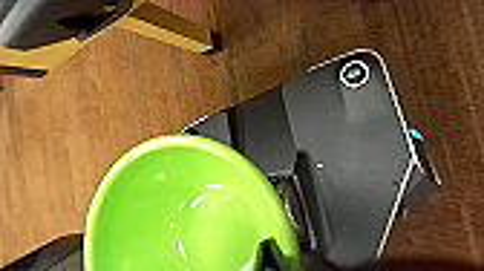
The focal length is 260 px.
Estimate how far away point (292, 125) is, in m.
0.617
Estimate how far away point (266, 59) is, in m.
0.977
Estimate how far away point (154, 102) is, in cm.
141.0
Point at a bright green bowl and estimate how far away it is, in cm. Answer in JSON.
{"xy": [180, 209], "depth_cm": 17.1}
